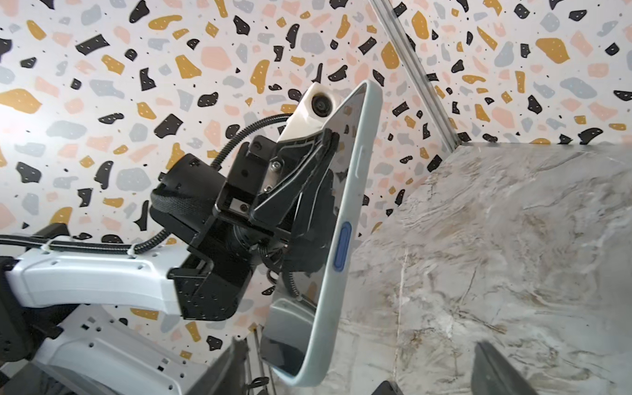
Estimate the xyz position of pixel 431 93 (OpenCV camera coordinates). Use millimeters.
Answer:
(335, -280, 847)

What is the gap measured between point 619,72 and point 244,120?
2.429 ft

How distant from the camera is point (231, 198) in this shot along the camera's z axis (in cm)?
25.8

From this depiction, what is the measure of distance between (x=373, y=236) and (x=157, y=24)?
2.159ft

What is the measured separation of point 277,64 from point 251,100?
0.11m

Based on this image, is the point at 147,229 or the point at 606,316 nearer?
the point at 606,316

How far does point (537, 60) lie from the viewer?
0.54 metres

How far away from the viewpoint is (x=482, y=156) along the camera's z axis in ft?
2.41

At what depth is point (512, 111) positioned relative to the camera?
2.165ft

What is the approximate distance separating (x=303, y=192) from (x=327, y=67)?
66.1 cm

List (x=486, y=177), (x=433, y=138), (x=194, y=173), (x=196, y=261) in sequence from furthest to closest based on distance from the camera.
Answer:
(x=433, y=138) > (x=486, y=177) > (x=196, y=261) > (x=194, y=173)

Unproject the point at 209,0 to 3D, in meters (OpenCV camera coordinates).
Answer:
(-0.231, -0.414, 0.720)

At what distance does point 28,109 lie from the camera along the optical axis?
67.3cm

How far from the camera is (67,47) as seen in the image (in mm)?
675

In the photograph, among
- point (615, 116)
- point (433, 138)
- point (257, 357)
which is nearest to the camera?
point (615, 116)

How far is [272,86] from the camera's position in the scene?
30.56 inches

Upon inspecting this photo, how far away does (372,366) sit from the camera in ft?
1.66

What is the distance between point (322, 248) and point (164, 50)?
728 millimetres

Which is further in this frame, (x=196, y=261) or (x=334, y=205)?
(x=196, y=261)

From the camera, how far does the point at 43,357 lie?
0.43 m

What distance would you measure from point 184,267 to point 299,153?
0.649ft

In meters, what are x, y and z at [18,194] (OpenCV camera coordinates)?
(-0.559, -0.009, 0.687)

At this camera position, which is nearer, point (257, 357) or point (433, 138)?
point (257, 357)
